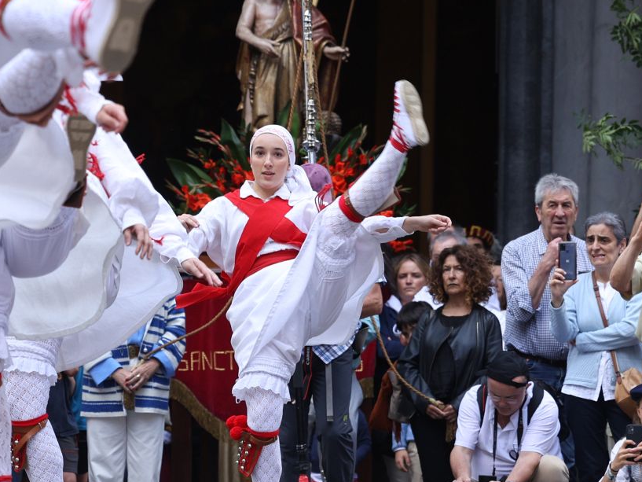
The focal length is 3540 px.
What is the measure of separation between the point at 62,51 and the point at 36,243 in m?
3.17

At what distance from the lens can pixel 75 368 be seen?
16827 mm

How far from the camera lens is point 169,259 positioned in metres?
15.2

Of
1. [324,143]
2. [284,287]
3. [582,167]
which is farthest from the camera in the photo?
[582,167]

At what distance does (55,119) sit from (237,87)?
73.7 feet

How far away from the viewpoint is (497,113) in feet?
114

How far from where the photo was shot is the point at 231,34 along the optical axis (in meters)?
35.4

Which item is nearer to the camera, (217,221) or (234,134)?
(217,221)

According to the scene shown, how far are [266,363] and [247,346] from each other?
19 centimetres

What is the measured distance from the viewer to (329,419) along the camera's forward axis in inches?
695

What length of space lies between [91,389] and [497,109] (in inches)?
654

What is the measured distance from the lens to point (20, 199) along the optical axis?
12.3 meters

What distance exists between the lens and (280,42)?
2694 cm

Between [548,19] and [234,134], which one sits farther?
[548,19]

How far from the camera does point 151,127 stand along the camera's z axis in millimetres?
35225

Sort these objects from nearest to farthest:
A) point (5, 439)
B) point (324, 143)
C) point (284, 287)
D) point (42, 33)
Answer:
point (42, 33) → point (5, 439) → point (284, 287) → point (324, 143)

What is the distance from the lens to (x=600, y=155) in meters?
26.0

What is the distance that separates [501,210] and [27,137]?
52.1 feet

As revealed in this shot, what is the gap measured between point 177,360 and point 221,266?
118 cm

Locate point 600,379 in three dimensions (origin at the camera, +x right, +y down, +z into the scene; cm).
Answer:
(133, 66, 1681)

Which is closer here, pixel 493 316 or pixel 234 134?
pixel 493 316

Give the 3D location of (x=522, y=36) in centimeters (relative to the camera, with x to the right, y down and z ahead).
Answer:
(159, -161, 2792)

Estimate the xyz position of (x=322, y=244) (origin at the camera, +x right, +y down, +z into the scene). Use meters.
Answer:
(0.01, 0.01, 15.87)
